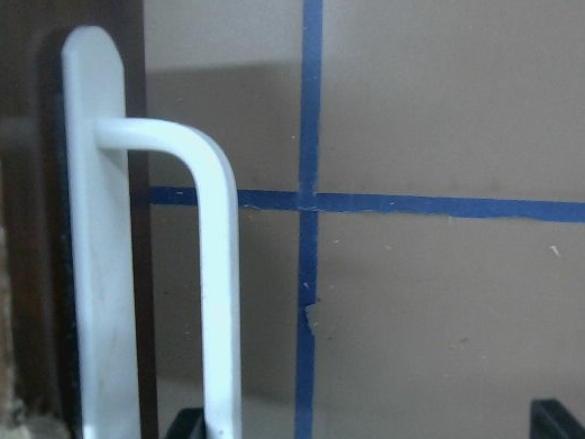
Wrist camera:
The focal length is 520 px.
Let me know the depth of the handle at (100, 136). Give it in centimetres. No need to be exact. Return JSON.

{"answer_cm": 13}

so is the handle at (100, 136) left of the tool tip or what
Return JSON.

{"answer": true}

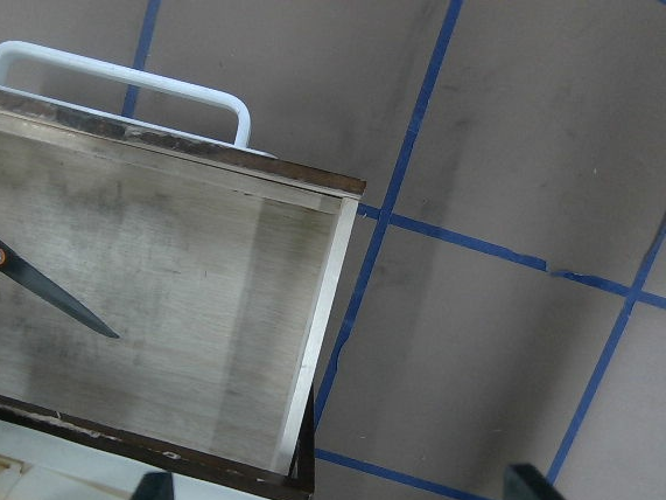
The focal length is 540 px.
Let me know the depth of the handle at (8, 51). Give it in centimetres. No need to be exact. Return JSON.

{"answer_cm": 33}

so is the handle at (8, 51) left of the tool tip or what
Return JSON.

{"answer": true}

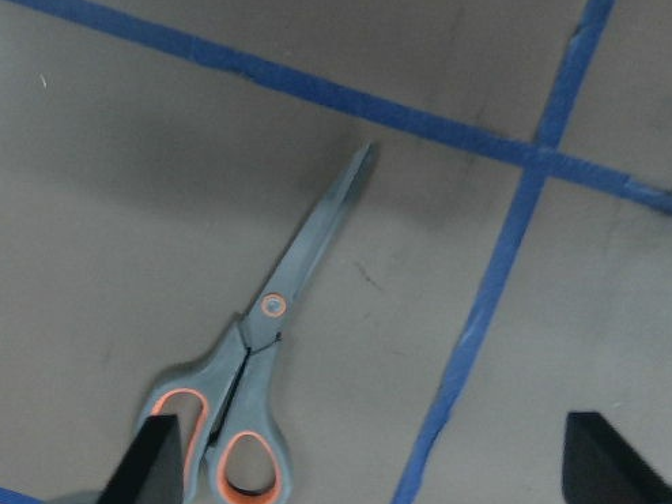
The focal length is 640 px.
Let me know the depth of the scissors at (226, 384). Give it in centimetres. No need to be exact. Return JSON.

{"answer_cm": 29}

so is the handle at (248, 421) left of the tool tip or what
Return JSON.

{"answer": true}

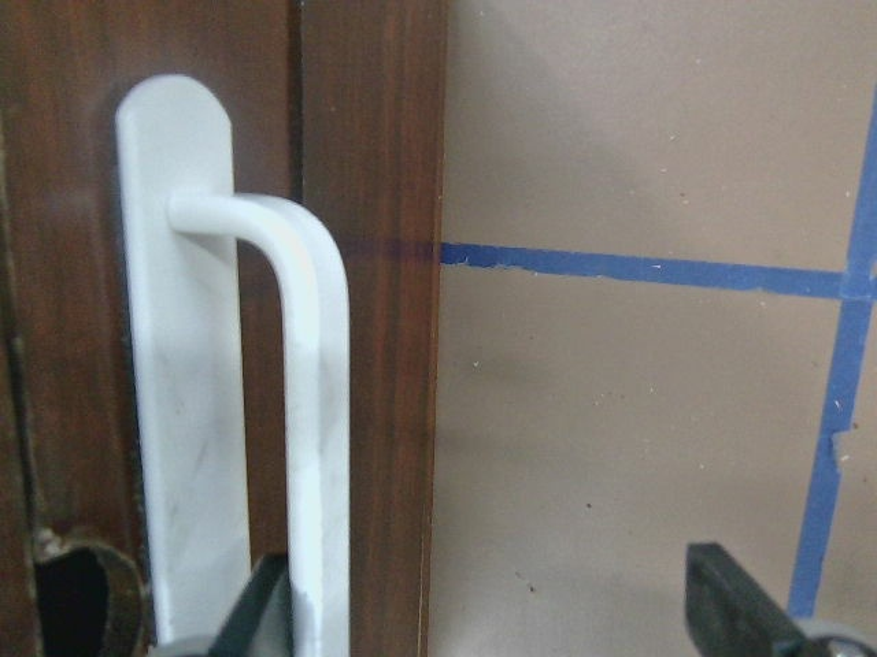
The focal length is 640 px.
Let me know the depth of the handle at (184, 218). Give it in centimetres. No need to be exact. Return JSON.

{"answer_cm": 12}

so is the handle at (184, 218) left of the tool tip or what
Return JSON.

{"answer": true}

